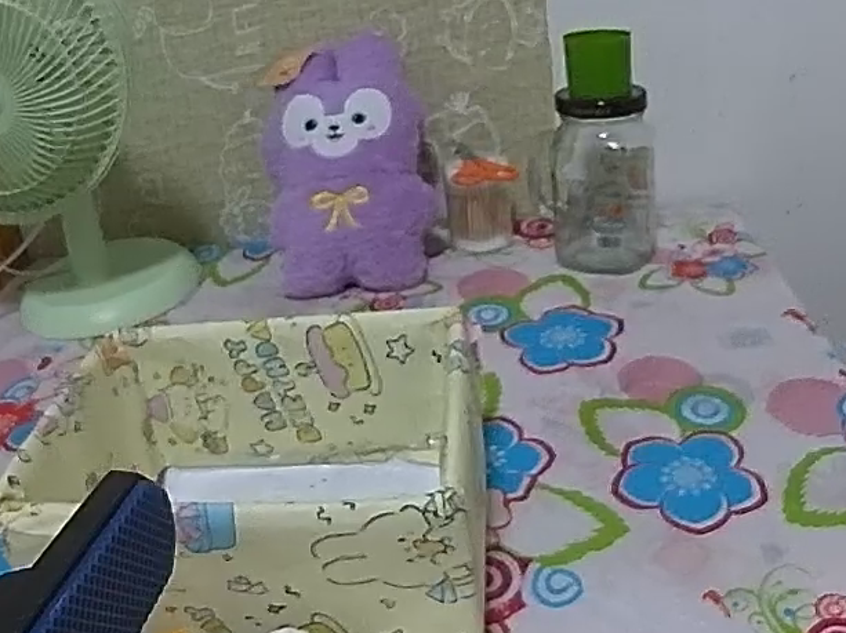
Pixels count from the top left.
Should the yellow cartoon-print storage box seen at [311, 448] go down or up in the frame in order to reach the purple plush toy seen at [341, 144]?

Up.

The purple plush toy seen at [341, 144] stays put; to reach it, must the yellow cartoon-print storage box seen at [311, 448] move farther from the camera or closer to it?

Farther.

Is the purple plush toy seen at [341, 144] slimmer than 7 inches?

Yes.

